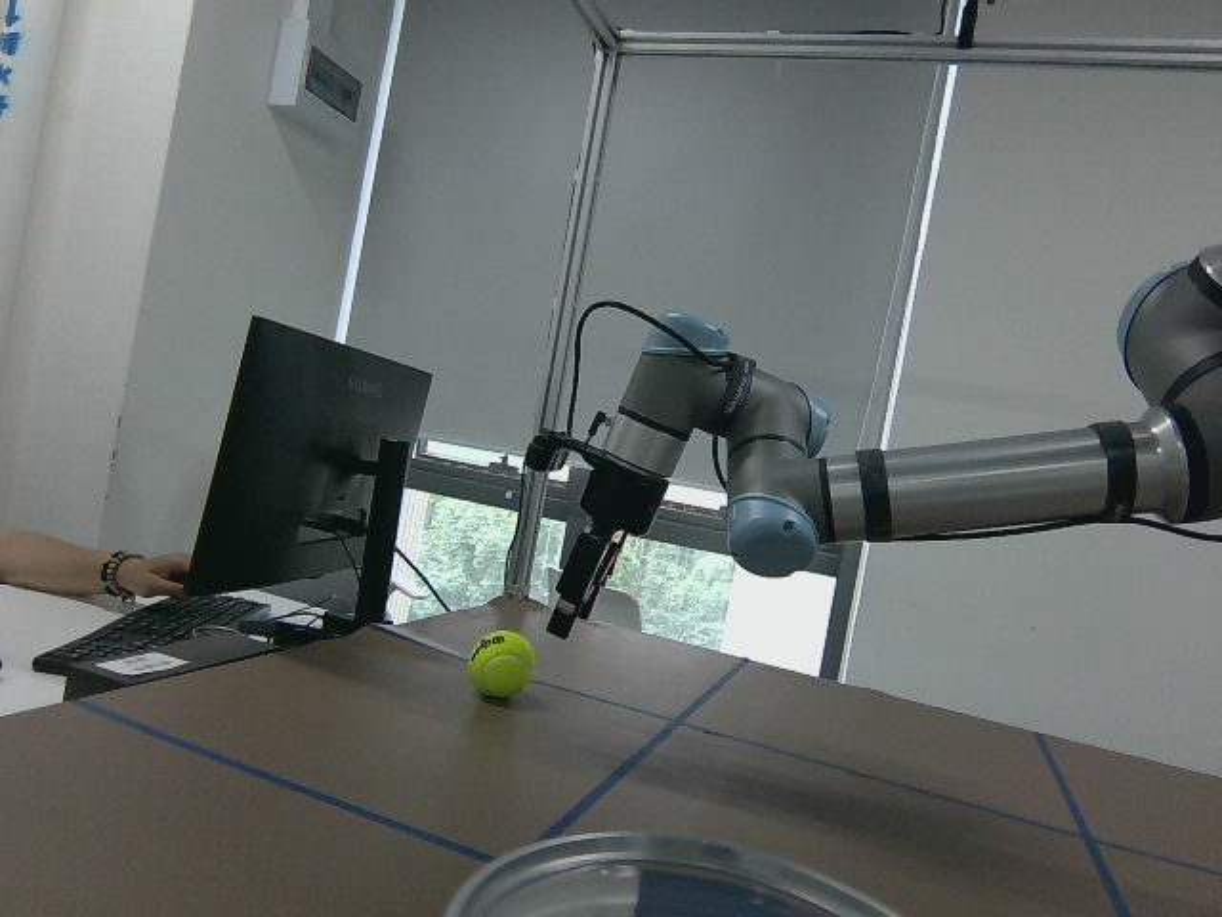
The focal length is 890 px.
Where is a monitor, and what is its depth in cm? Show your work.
Position in the image: (302, 501)
Edge pixels: (288, 582), (338, 343)
Size in the image = sqrt((338 - 288)^2 + (582 - 343)^2) = 244 px
True size: about 31.5 cm
Depth = focal length * true size / size in the image = 890 * 31.5 / 244 = 114.9 cm
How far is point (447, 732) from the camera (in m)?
0.785
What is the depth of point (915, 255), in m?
2.372
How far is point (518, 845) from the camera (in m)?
0.596
